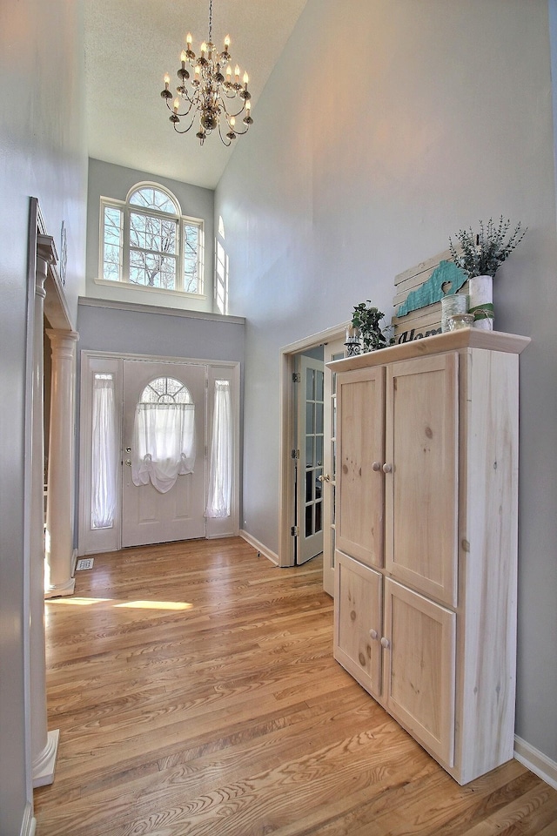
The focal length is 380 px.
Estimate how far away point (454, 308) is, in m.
1.65
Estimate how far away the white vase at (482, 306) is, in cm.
164.6
